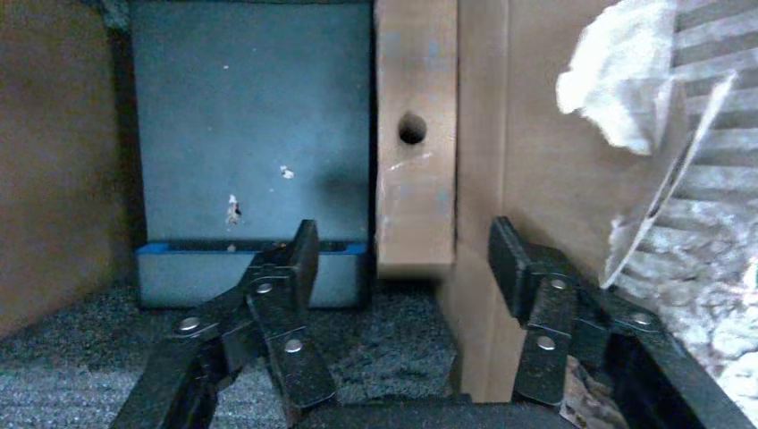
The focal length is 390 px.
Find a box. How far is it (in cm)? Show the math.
Pixel: (414, 191)
Endpoints: (377, 139), (456, 139)
Span in the image = 456 − 377 = 79 px
Actual span ≈ 4.7 cm
Distance from the camera = focal length × actual span / span in the image = 390 × 4.7 / 79 = 23.2 cm
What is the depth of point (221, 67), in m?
0.266
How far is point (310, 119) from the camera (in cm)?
27.4
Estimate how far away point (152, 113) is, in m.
0.272
